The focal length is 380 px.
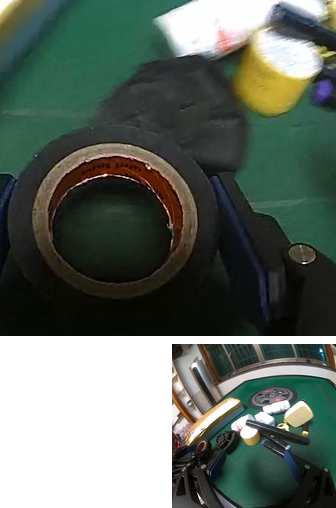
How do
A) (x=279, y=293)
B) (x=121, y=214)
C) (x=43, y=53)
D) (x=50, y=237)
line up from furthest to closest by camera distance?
(x=43, y=53) → (x=121, y=214) → (x=50, y=237) → (x=279, y=293)

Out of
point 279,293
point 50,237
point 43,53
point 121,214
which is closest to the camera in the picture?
point 279,293

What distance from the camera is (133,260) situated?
0.512 feet

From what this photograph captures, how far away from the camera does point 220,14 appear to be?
0.189 meters

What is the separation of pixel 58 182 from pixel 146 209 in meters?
0.067

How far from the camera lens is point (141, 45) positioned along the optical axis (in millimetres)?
217

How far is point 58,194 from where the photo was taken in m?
0.110

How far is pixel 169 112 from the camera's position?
163 millimetres

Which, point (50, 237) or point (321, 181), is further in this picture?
point (321, 181)

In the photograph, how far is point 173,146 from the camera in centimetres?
12.2

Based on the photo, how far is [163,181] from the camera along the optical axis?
118mm

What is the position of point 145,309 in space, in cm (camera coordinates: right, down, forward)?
(-0.5, 3.8, 9.7)

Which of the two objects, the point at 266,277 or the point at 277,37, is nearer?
the point at 266,277

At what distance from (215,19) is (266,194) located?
0.307 ft

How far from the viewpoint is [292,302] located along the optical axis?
0.078 metres

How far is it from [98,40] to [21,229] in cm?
14.6

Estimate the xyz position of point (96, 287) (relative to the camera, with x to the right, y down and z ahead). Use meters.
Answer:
(-0.018, 0.032, 0.096)

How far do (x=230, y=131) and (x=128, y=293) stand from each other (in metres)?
0.097

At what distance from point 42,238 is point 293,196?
0.133m

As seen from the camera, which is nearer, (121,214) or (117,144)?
(117,144)

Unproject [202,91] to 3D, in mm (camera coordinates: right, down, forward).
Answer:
(16, -34, 171)

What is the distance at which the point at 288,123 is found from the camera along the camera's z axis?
0.212 m
